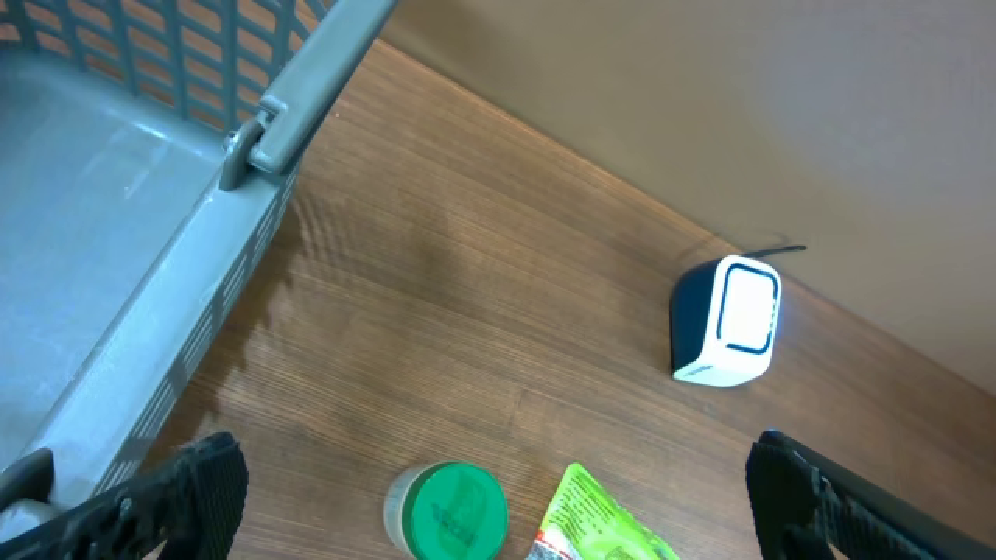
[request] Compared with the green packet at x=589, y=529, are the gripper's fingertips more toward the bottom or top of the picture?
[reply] top
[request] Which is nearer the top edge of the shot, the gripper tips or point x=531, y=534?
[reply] the gripper tips
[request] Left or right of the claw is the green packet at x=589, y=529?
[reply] right
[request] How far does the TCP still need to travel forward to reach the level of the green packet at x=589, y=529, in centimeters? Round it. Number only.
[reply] 21
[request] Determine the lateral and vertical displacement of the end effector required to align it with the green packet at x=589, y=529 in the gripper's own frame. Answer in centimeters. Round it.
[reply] 7 right; 29 down
